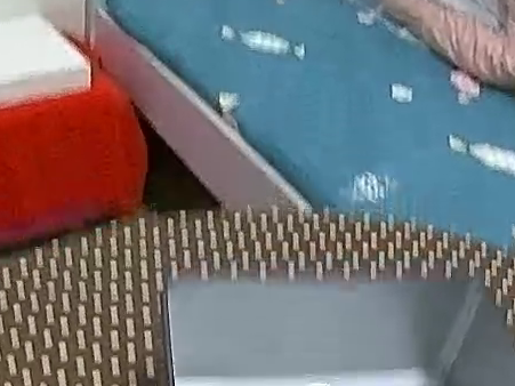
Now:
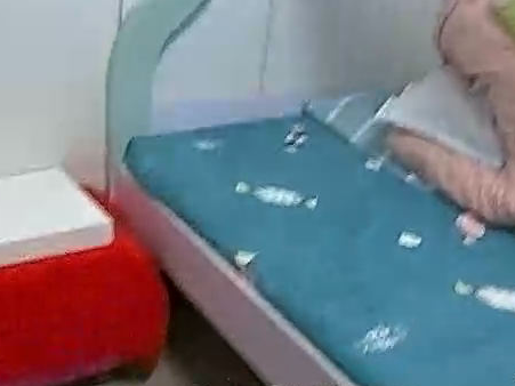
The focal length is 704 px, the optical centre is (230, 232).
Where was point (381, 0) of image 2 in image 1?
out of view
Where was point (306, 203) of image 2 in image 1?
[294, 52]
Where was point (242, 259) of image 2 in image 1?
[225, 103]
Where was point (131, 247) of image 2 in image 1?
[110, 91]
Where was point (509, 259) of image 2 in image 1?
[505, 120]
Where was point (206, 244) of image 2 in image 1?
[187, 87]
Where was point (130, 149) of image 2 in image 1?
out of view
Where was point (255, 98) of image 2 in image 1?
out of view
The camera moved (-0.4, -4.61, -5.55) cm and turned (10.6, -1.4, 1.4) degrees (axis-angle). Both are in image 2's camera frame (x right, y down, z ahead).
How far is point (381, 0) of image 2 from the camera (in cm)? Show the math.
In image 1: out of view, so can't triangulate
Depth by eye ~ 182.9 cm
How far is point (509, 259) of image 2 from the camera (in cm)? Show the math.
In image 1: (505, 120)
Lens distortion: too large to triangulate
Depth by eye ~ 127.8 cm
